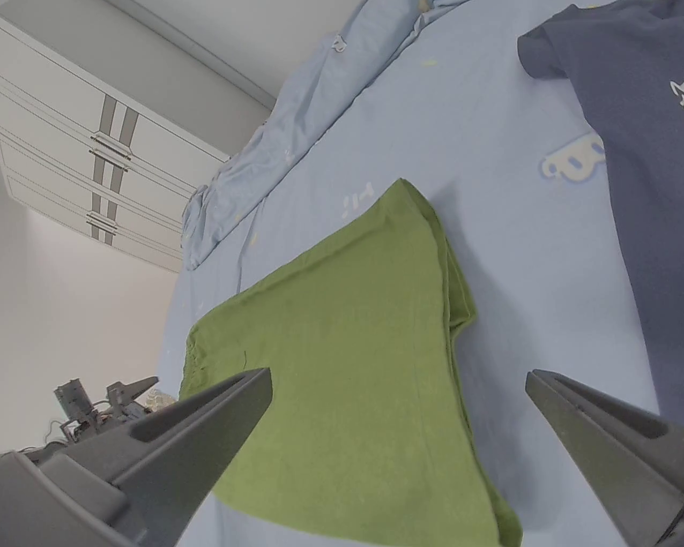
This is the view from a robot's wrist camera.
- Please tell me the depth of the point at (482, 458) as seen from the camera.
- The depth is 13.3 cm.
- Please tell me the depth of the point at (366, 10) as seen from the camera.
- The depth is 39.8 cm.
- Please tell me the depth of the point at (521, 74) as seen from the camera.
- The depth is 18.0 cm.
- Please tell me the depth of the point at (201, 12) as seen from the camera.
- The depth is 95.6 cm.
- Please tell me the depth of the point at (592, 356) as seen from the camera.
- The depth is 10.5 cm.
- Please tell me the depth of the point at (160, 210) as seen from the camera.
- The depth is 155.5 cm.
